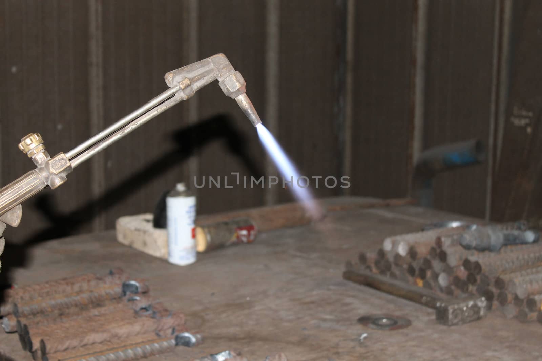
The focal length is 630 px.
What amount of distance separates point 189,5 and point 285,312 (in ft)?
10.3

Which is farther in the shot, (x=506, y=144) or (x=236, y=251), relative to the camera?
(x=506, y=144)

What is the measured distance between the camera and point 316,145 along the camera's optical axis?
598 cm

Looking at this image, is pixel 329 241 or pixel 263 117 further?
pixel 263 117

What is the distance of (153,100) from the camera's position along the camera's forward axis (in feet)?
6.10

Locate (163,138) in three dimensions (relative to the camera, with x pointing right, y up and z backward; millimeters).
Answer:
(-861, 340, -5070)

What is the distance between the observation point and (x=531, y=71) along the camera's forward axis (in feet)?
14.4

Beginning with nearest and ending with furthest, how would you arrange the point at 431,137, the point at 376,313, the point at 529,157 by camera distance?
the point at 376,313 < the point at 529,157 < the point at 431,137

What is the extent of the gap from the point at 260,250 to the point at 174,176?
1720mm

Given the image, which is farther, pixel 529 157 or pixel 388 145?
pixel 388 145

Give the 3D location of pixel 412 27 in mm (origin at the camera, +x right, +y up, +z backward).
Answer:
(1197, 1295, -5332)

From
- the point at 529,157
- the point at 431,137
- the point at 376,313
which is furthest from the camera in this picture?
the point at 431,137

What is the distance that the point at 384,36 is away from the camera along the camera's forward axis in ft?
18.6

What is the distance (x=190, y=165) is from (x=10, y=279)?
7.50ft

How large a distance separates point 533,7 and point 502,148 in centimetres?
100

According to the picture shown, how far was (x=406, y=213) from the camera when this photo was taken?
4.69m

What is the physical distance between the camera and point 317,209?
4441mm

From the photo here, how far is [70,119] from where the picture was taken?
462 cm

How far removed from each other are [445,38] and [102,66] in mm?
2715

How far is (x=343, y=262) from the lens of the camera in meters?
3.48

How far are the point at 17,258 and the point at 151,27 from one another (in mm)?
2209

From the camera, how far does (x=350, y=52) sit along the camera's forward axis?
6008 mm

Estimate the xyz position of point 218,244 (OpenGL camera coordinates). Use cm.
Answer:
(-31, -37, -367)
